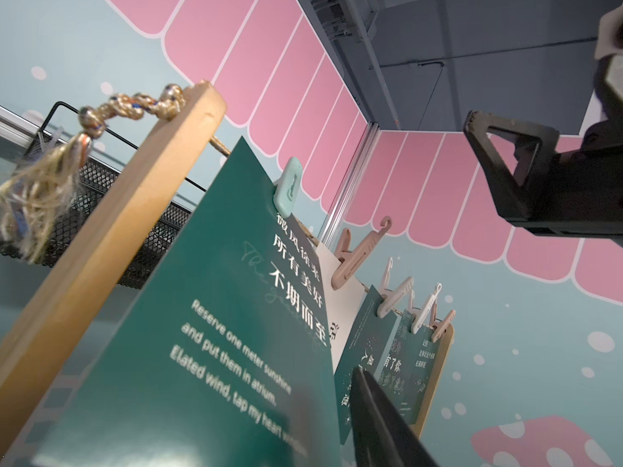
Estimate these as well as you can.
Report the point-to-point distance between the surface at (141, 154) and the surface at (595, 201). Use inches. Tell me briefly. roughly 10.4 inches
Let me know whether the surface at (595, 201) is farther from the camera than 5 inches. Yes
So how far away from us is the surface at (420, 393) in this picture in inches? Answer in a sentence. It's roughly 18.3 inches from the lens.
